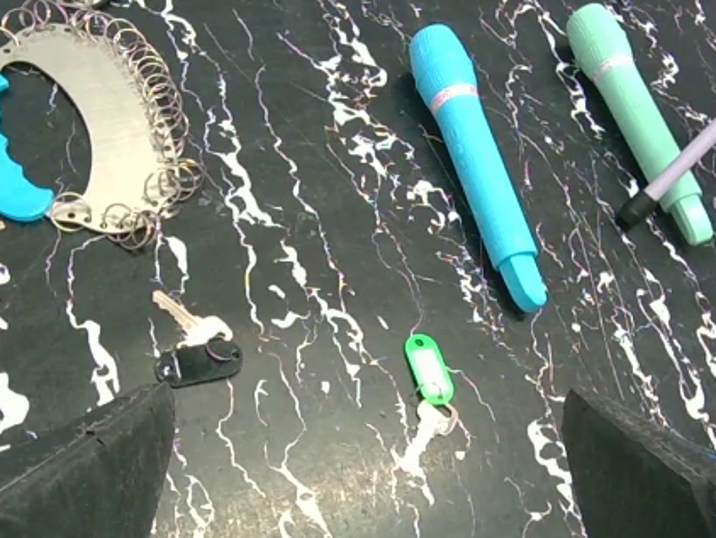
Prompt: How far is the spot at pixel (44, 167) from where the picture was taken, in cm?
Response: Estimated at 41.9 centimetres.

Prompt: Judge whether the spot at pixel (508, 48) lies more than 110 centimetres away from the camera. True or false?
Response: False

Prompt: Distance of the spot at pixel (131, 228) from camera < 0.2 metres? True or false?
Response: False

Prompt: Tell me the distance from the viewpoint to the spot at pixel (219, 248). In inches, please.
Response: Estimated at 16.6 inches.

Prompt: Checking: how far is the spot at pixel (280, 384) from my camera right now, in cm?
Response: It's about 38.5 centimetres away.

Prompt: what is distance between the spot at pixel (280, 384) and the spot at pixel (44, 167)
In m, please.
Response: That's roughly 0.200 metres.

